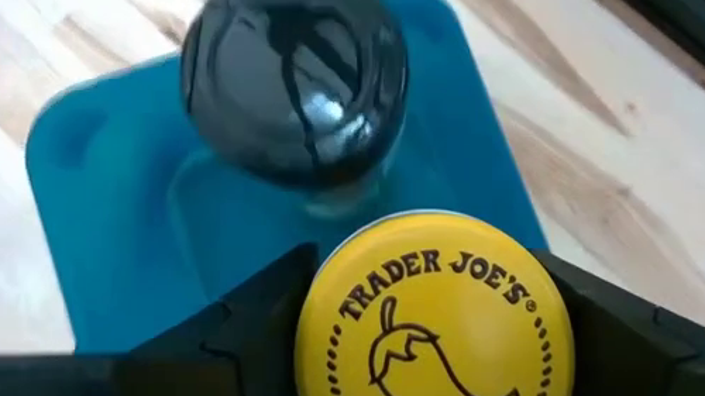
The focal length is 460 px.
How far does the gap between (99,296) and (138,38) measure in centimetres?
12.5

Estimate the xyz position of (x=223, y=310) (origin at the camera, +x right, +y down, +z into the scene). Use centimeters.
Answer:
(-2.0, 1.8, 7.3)

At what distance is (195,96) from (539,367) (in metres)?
0.076

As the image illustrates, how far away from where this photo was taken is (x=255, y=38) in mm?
85

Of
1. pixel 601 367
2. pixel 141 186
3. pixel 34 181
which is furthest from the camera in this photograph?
pixel 141 186

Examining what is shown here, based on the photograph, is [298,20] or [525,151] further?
[525,151]

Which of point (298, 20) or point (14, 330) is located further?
point (14, 330)

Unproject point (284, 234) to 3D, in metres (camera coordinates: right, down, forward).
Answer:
(-0.028, 0.015, 0.191)

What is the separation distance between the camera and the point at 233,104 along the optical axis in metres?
0.085

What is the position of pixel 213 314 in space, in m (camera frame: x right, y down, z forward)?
(-0.021, 0.018, 0.072)

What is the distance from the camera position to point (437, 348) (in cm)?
7.3

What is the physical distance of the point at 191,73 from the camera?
8.6 centimetres

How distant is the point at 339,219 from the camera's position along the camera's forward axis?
19.0cm

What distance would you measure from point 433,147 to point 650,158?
92 millimetres

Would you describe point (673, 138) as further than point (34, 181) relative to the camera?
Yes

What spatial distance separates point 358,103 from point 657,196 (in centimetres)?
16.2

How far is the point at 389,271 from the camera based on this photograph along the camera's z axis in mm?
74

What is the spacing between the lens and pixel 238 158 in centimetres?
8.7

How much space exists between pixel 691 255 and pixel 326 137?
17.7 centimetres

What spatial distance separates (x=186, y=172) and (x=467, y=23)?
136 mm

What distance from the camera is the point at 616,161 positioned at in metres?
0.186

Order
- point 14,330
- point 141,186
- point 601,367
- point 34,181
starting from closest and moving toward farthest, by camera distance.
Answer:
point 601,367 < point 34,181 < point 141,186 < point 14,330

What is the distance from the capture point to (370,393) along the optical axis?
74 millimetres
